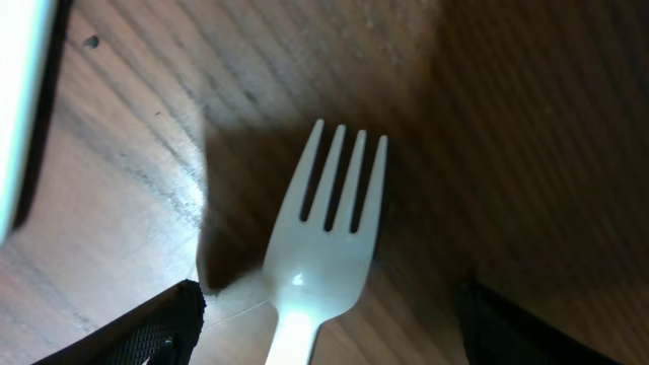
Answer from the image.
depth to the spot at pixel x=29, y=264: 10.1 cm
distance the spot at pixel x=29, y=264 to the spot at pixel x=244, y=186: 7.6 cm
estimated depth of the spot at pixel x=243, y=329: 10.6 cm
